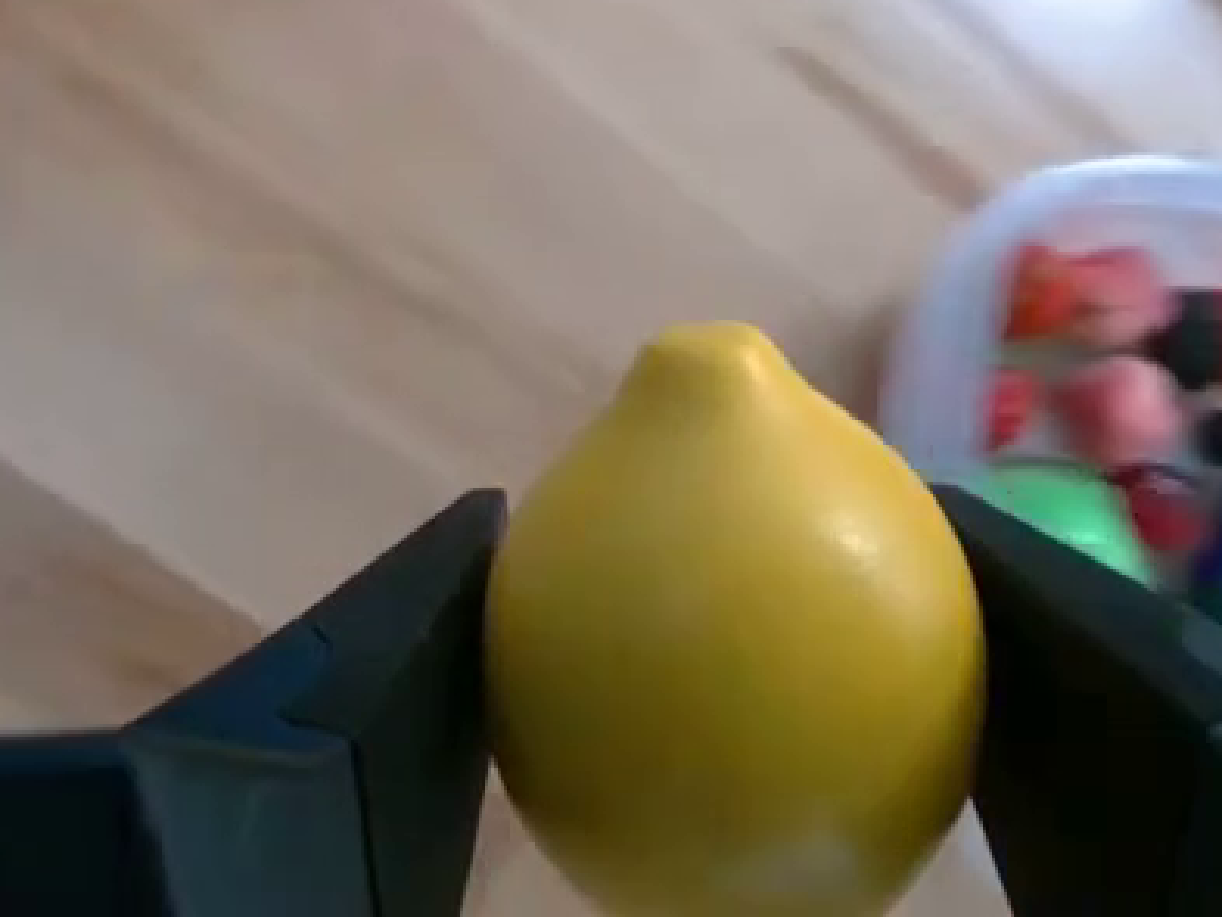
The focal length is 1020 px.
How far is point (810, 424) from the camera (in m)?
0.08
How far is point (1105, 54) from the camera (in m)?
0.29
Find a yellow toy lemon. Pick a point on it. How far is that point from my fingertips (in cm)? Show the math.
Where the fingertips would meet: at (730, 540), depth ≈ 10.9 cm
Yellow toy lemon: at (738, 623), depth ≈ 7.3 cm
Forward = object depth - fingertip depth = 7.3 - 10.9 = -3.6 cm
Right of the fingertips ≈ -0.3 cm
Down from the fingertips ≈ 0.0 cm
Distance = sqrt(forward^2 + right^2 + down^2) = sqrt((-3.6)^2 + (-0.3)^2 + 0.0^2) = 3.6 cm
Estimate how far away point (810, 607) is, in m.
0.07
